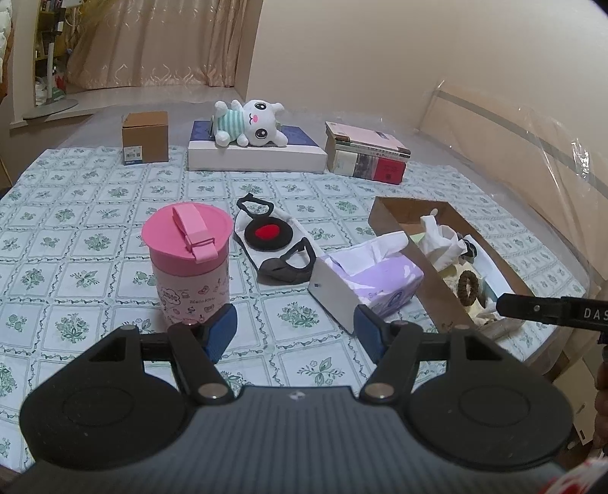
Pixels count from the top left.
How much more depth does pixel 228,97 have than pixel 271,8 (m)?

Roughly 0.426 m

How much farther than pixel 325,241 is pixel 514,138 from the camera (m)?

Roughly 0.604 m

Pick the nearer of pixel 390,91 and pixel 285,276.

Pixel 285,276

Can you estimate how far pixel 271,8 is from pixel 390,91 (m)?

Roughly 0.897 m

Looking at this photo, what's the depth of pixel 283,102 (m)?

Roughly 1.434 m

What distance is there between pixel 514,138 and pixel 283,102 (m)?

Roughly 1.288 m

